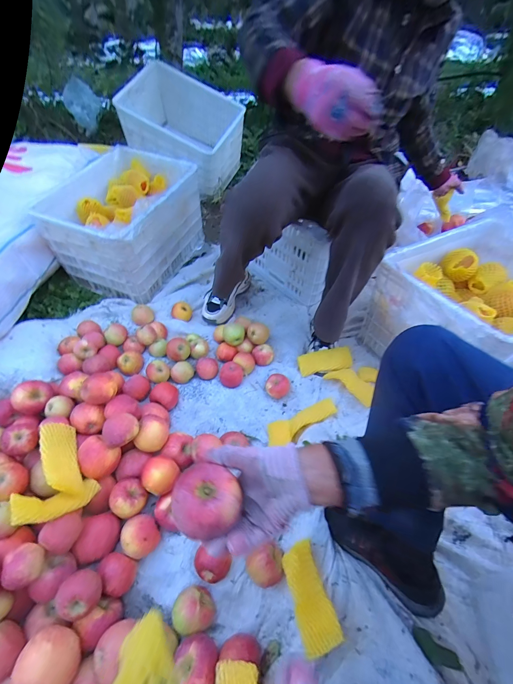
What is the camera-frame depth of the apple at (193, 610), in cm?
55.5
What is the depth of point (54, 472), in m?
0.54
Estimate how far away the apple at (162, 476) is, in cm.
62.9
